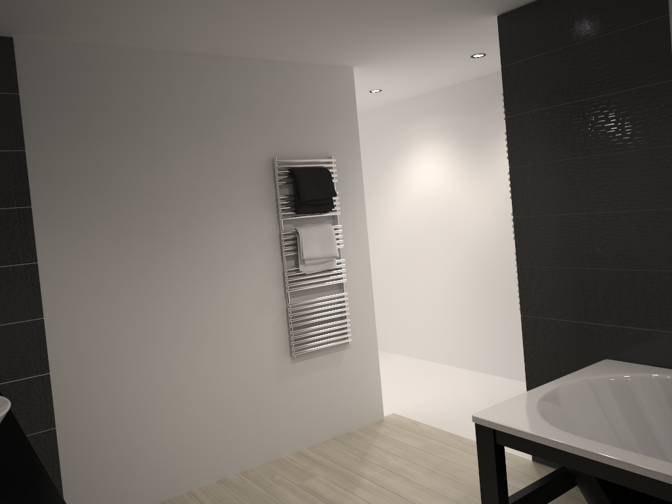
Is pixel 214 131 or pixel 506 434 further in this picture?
pixel 214 131

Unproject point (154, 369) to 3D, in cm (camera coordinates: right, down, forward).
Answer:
(-101, 76, 324)

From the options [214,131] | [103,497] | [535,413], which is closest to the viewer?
[535,413]

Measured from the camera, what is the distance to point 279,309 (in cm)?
372

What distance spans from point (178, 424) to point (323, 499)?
36.2 inches

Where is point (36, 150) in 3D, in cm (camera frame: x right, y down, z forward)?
(-150, -41, 292)

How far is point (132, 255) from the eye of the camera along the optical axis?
125 inches

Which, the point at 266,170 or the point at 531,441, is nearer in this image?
the point at 531,441

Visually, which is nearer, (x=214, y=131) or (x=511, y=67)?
(x=511, y=67)

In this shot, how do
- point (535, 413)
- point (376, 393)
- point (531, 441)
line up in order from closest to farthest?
point (531, 441) → point (535, 413) → point (376, 393)

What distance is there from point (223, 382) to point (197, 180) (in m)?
1.22

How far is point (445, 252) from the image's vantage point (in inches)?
210

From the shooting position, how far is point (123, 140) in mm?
3165

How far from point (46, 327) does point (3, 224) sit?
55cm

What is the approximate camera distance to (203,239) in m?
3.43

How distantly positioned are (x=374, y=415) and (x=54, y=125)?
2.78m

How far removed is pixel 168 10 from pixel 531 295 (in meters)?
2.37

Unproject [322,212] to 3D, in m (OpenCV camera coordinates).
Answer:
(-0.09, -0.14, 3.83)

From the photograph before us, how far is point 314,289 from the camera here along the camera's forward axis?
3874 mm

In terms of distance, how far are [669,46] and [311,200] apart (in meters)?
2.10

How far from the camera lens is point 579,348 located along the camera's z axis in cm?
301

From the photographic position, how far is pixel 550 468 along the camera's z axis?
3.22 m

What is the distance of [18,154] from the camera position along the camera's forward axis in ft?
9.40
